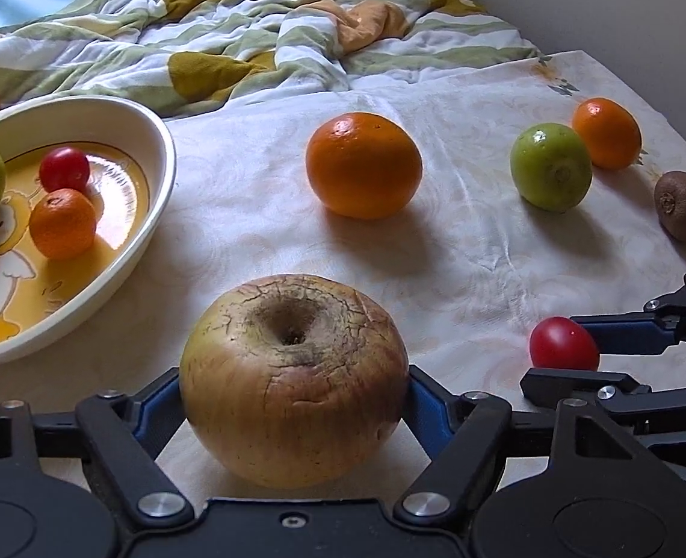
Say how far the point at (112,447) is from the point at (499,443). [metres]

roughly 0.077 m

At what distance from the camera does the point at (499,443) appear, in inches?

roughly 3.3 in

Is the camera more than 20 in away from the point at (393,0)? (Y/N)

Y

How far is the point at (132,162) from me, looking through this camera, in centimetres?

roughly 23.3 cm

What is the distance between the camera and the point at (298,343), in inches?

roughly 4.7 in

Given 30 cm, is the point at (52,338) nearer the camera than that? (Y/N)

Y

